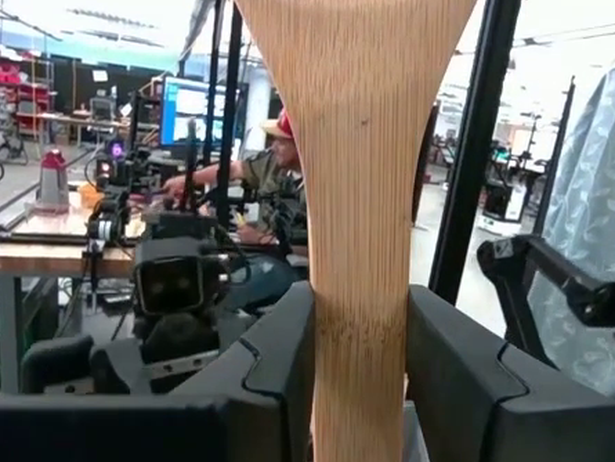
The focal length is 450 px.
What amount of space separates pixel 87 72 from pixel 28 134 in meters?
0.966

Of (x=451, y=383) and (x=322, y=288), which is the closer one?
(x=451, y=383)

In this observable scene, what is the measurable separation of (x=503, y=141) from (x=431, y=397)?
5.733 m

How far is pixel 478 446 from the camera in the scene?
65 millimetres

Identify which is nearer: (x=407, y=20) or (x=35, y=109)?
(x=407, y=20)

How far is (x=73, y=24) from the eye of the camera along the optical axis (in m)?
4.707

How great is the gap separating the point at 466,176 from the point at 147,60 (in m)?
5.103

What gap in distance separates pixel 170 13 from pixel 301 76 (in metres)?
5.392

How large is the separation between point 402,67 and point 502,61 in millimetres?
577

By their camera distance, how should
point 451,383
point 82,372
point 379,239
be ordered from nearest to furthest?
point 451,383 → point 379,239 → point 82,372

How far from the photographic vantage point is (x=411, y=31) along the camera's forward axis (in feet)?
0.301

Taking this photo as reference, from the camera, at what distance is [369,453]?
0.106 metres

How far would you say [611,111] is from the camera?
2128 millimetres

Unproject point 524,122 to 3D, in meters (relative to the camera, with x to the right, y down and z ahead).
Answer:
(2.497, -1.247, 5.066)

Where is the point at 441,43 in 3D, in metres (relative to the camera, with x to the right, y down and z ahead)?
(0.028, -0.039, 0.092)

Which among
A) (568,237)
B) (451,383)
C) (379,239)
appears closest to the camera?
(451,383)

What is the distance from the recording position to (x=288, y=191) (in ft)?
5.937

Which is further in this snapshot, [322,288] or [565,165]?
[565,165]

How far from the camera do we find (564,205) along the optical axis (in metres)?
2.347

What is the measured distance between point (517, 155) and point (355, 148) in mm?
5687

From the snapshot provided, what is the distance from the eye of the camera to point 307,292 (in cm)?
10.1

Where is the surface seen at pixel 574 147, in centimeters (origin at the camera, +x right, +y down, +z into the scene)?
(144.2, -45.2, 236.6)

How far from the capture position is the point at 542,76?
4.871 metres
